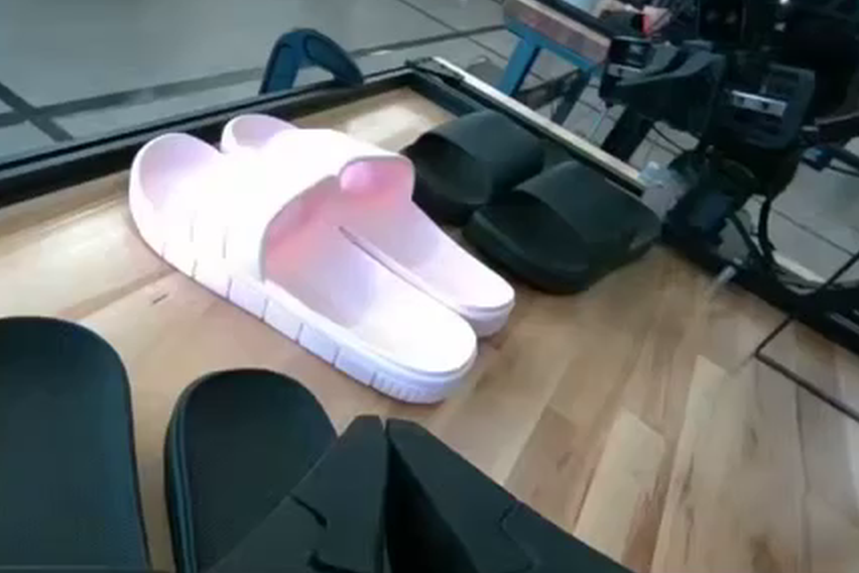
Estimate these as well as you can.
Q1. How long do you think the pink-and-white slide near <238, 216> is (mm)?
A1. It measures roughly 244 millimeters.

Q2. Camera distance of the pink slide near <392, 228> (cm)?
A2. Depth: 46.0 centimeters.

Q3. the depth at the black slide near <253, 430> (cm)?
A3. I'd say 27.9 centimeters.

